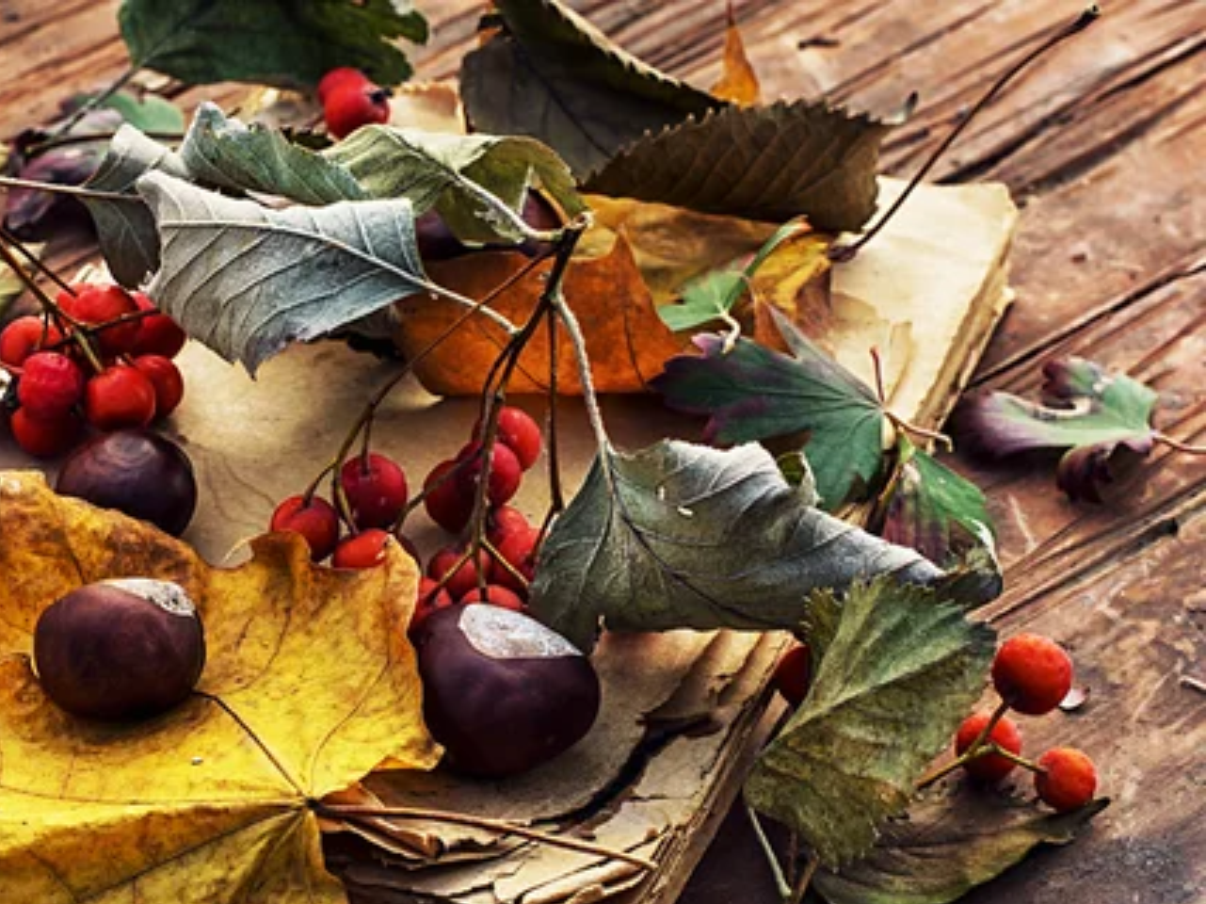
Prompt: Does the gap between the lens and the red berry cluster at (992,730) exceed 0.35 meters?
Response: yes

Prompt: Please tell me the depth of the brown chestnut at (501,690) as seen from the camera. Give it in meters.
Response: ~0.529 meters

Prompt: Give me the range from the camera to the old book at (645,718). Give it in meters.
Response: ~0.550 meters

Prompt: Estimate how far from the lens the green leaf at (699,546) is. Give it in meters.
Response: ~0.541 meters

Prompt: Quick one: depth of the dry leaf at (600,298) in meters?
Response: ~0.604 meters

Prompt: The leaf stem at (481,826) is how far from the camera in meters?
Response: ~0.514 meters

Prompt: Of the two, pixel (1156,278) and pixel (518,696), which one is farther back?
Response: pixel (1156,278)

